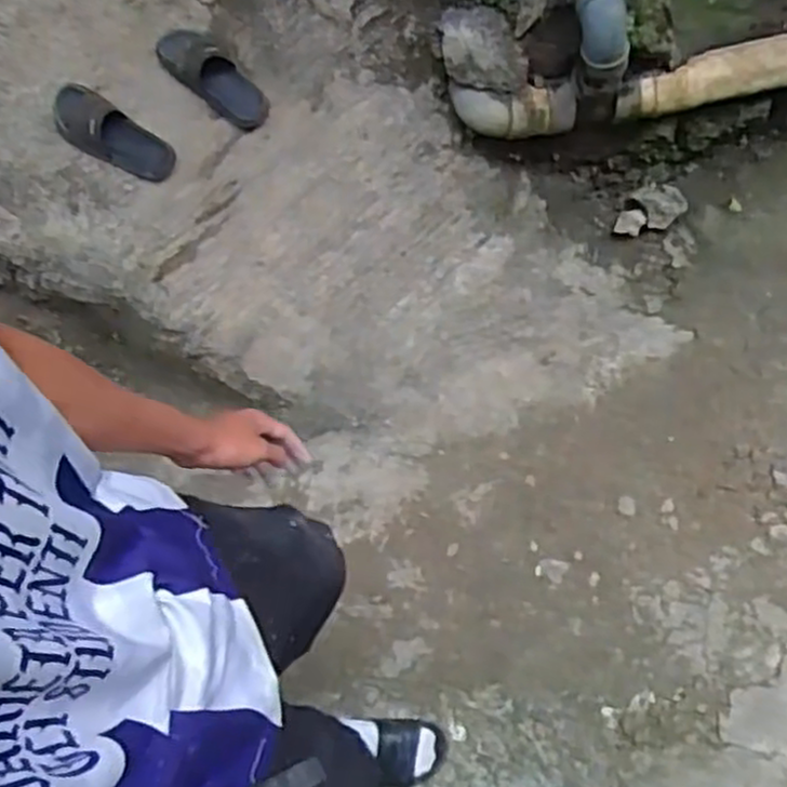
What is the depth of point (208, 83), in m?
1.589
